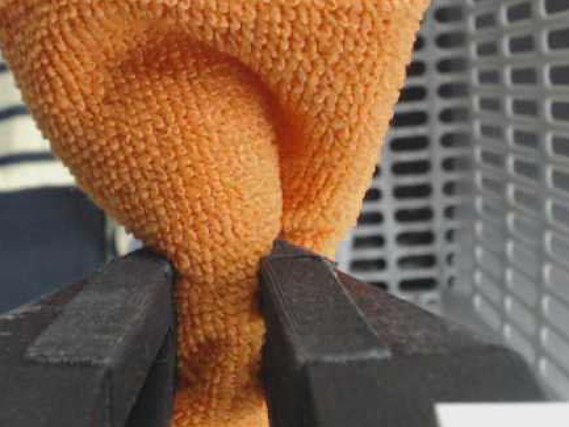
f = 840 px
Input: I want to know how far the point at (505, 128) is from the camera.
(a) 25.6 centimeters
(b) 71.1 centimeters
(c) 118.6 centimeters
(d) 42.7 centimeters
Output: d
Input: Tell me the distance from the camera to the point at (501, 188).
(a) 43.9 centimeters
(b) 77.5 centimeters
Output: a
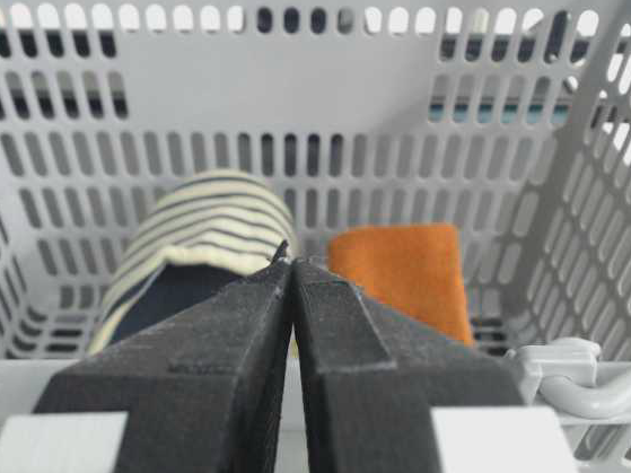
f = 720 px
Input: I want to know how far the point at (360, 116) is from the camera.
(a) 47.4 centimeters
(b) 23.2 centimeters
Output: a
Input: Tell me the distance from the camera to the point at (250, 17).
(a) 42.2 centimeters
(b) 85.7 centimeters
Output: a
